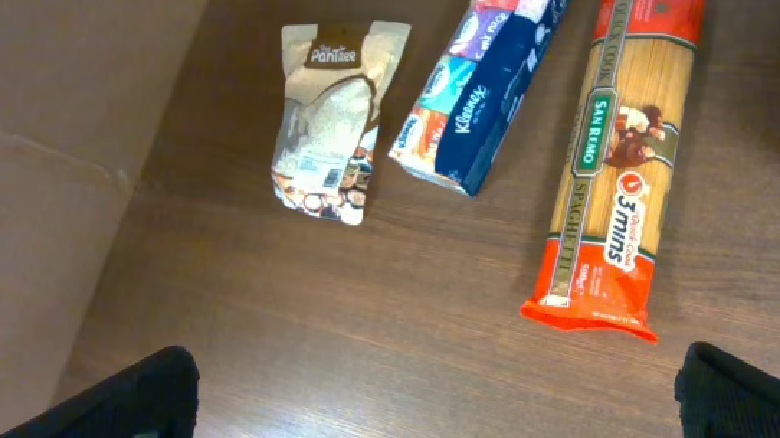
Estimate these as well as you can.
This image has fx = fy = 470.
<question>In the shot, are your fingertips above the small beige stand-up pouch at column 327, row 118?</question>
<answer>no</answer>
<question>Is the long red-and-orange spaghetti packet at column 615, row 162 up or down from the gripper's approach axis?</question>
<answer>down</answer>
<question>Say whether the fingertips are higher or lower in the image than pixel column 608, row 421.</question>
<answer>higher</answer>
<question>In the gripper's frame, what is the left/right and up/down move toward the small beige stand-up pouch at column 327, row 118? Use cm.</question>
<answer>left by 13.0 centimeters, down by 5.8 centimeters</answer>
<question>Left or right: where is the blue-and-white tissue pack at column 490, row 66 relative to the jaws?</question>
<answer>right</answer>
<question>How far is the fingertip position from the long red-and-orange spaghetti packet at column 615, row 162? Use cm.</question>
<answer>roughly 30.0 centimeters</answer>
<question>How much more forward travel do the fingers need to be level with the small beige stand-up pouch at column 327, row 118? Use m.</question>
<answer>roughly 0.395 meters</answer>
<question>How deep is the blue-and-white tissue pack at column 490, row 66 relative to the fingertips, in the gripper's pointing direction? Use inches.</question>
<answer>roughly 13.2 inches</answer>
